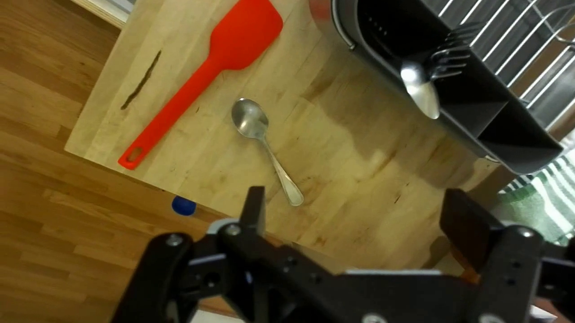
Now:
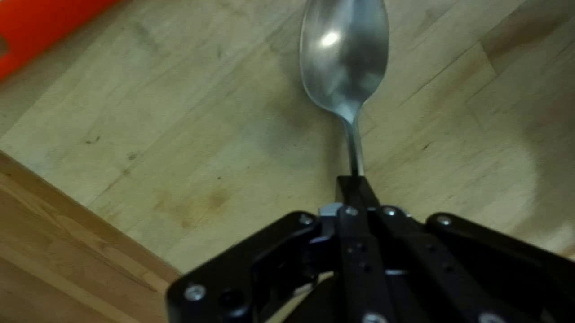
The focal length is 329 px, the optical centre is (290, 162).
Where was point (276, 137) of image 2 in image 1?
[237, 151]
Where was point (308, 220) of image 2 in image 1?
on the gripper
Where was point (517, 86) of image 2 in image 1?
[325, 106]
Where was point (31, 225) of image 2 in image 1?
[95, 226]
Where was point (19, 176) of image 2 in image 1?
[75, 192]
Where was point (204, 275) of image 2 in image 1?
on the gripper
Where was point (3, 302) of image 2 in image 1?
[92, 286]
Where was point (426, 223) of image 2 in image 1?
on the gripper
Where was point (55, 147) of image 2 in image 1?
[161, 175]
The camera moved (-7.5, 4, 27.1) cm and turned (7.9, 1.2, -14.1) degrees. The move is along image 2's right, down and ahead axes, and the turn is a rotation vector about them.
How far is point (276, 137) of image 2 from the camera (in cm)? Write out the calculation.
Same point in image 1: (237, 151)
Lens distortion: small
Without the rotation = (237, 151) rotated by (-7.9, -1.2, 14.1) degrees = (229, 183)
Shift in x = 229 - 276 = -47 px
Pixels from centre = 229 - 290 = -61 px
Depth = (focal length * move right - pixels from centre * move ahead) / shift = (329 * (-7.5) - (-61) * 27.1) / (-47) = (-2467.5 - (-1653.1)) / (-47) = -814.4 / (-47) = 17.3 cm
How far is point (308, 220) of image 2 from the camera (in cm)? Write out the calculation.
Same point in image 1: it moves with the camera, so can't triangulate
Depth by eye ~ 11.8 cm
